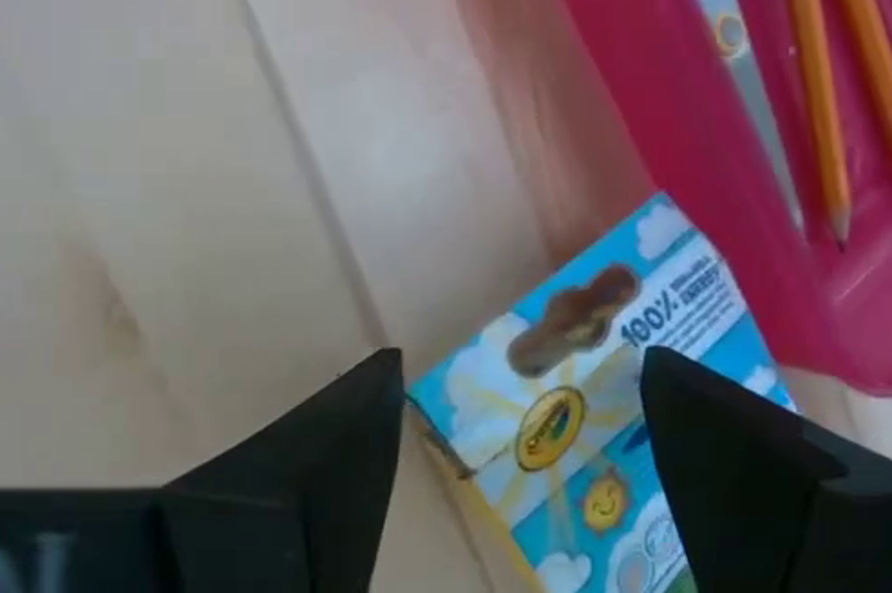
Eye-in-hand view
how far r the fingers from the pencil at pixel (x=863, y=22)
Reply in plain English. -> The Euclidean distance from the gripper fingertips to the pencil at pixel (x=863, y=22) is 15.4 centimetres.
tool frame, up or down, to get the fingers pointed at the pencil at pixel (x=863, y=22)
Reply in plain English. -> To aim directly at the pencil at pixel (x=863, y=22), the end effector must shift, in its own frame, up.
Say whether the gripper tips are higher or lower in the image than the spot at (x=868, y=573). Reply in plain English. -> In the image, the gripper tips appear higher than the spot at (x=868, y=573).
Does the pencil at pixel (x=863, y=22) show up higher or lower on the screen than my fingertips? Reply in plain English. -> The pencil at pixel (x=863, y=22) is higher in the image.
